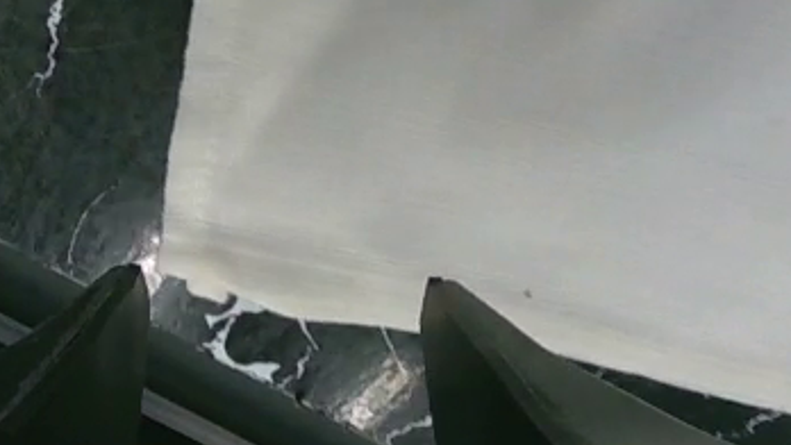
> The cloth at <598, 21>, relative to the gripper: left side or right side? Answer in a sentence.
For the cloth at <598, 21>, it's right.
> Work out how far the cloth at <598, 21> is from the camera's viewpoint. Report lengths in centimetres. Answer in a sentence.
It's 16.0cm away.
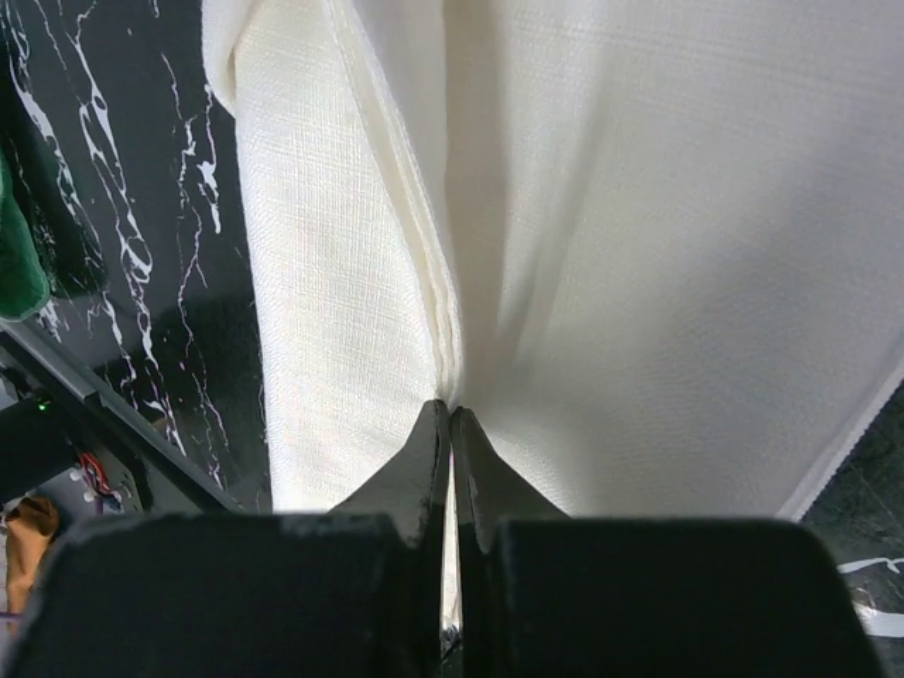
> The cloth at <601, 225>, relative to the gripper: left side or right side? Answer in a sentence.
For the cloth at <601, 225>, it's right.
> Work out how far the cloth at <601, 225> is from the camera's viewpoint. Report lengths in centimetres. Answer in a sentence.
It's 11.5cm away.
